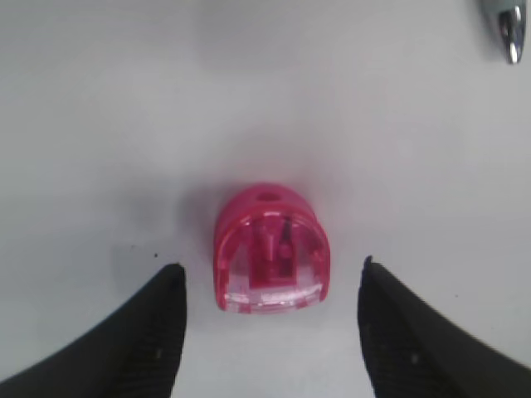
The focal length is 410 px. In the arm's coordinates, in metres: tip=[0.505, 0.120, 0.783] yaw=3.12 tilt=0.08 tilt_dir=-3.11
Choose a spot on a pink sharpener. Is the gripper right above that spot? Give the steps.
Pink sharpener: at (270, 249)
Where the gripper would land: (273, 284)
Gap right in the picture ≈ -0.001 m
Gap up in the picture ≈ 0.012 m
Picture right, in the arm's axes = (cos(yaw), sin(yaw)) = (cos(3.12), sin(3.12)) = (-1.000, 0.022)
Picture up, in the arm's axes = (-sin(yaw), cos(yaw)) = (-0.022, -1.000)
Move = gap right × picture right + gap up × picture up = -0.001 × (-1.000, 0.022) + 0.012 × (-0.022, -1.000) = (0.001, -0.012) m
New position = tip + move = (0.505, 0.120) + (0.001, -0.012) = (0.506, 0.108) m
Length of the move = √(0.001² + (-0.012)²) = 0.012 m
Lined up (within 0.02 m)? 0.012 < 0.02, so yes
